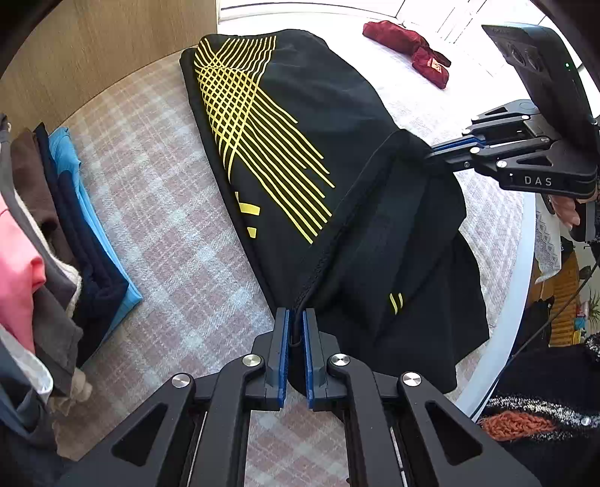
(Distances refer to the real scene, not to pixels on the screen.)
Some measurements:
<question>Determine the distance from point (492, 290) to point (368, 251).</question>
<answer>Around 0.239 m.</answer>
<question>How far apart, point to point, are point (398, 91) and point (411, 194)?</question>
<answer>It's about 0.275 m.</answer>
<question>Point (421, 125) is less than 0.6 m from camera, true? Yes or no?</question>
<answer>Yes.</answer>
<question>how far between point (421, 125) and point (317, 262)</question>
<answer>About 0.315 m, straight-line.</answer>
